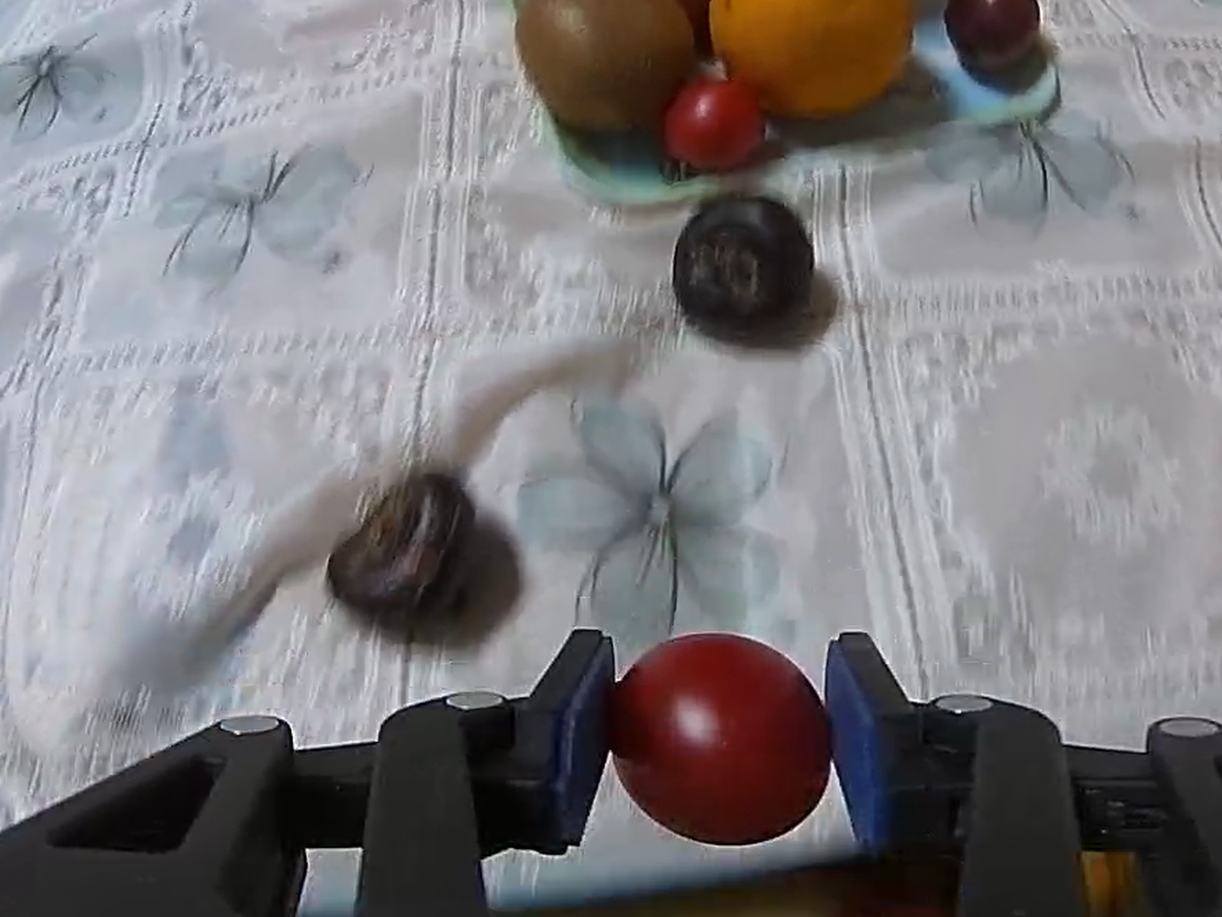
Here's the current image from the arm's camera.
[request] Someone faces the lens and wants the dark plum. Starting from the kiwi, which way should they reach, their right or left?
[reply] Left.
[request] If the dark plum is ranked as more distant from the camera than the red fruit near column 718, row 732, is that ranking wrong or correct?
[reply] Correct.
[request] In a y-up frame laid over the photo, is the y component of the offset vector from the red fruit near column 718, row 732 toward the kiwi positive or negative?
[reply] Positive.
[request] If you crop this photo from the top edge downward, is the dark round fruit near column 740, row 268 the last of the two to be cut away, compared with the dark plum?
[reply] Yes.
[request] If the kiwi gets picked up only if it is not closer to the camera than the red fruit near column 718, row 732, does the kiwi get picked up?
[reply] Yes.
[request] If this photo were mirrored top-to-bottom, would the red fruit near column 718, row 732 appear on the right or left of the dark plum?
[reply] Left.
